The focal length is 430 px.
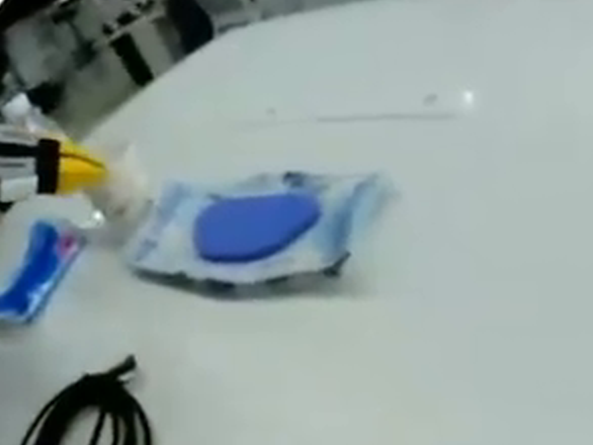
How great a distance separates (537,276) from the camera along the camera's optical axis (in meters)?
0.219

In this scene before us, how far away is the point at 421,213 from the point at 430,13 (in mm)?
562

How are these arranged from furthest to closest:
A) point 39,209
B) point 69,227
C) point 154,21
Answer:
point 154,21 > point 39,209 > point 69,227

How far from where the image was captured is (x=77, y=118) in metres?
4.288

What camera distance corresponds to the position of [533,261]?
0.228 m

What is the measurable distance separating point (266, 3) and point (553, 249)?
1122 mm

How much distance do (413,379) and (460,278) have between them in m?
0.071

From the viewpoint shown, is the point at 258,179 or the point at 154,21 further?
the point at 154,21

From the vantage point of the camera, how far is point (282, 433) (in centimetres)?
19.9

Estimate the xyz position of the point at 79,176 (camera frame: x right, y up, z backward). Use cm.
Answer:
(-17.8, 4.3, -32.3)

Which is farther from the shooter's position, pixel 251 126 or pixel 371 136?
pixel 251 126

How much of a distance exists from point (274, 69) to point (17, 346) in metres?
0.541

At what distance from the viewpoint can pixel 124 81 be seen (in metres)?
4.387

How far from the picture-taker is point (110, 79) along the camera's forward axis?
4.407m

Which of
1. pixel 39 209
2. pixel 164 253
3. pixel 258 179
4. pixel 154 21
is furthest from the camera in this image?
pixel 154 21

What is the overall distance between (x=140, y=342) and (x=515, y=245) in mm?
264

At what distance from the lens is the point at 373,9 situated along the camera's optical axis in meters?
0.814

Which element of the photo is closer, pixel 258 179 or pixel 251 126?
pixel 258 179

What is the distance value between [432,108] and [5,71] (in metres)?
5.397

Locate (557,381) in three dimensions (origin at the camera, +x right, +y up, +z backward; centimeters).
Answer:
(12.8, -7.1, -16.9)

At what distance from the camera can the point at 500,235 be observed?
0.252 meters

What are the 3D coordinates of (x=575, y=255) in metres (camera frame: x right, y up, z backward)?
(0.169, -0.013, -0.219)

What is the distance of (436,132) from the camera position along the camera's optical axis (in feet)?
1.203
